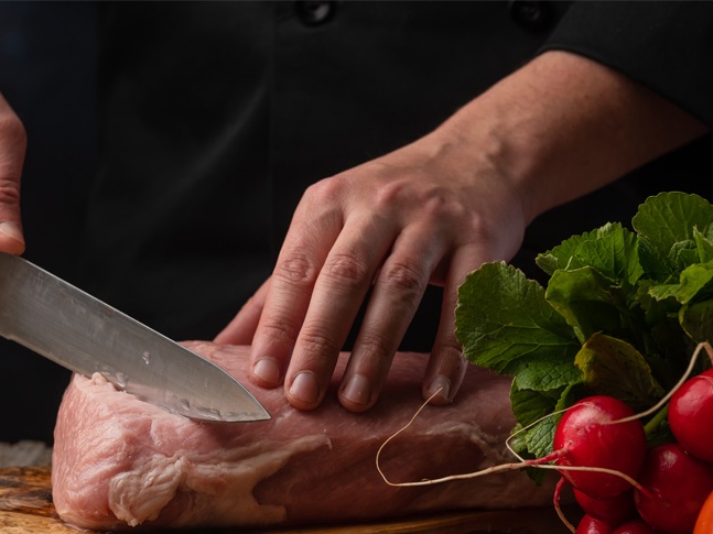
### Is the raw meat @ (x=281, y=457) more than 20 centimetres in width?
no

